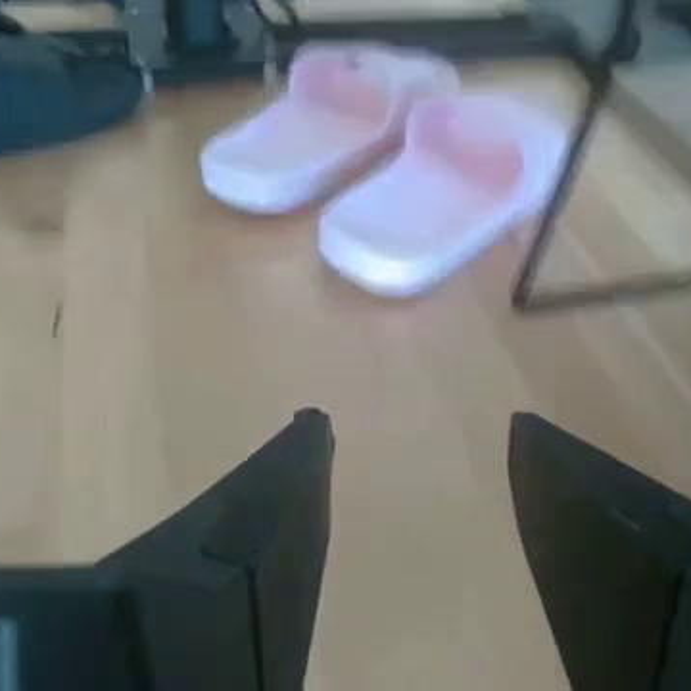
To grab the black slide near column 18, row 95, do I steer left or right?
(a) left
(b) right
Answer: a
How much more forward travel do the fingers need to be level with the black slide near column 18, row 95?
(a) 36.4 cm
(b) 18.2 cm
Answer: a
